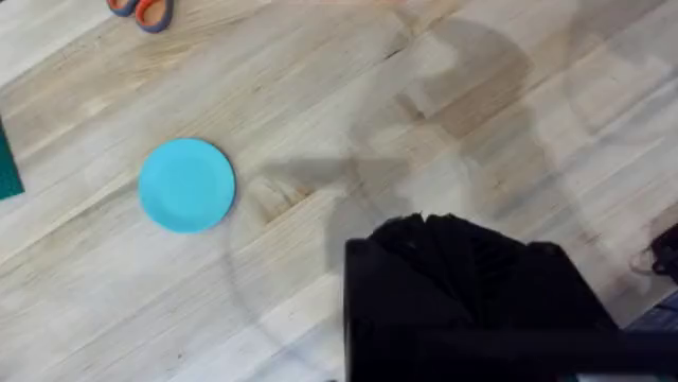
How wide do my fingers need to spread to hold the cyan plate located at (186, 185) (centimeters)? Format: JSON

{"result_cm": 11.9}

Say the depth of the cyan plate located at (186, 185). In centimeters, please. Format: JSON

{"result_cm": 47.0}

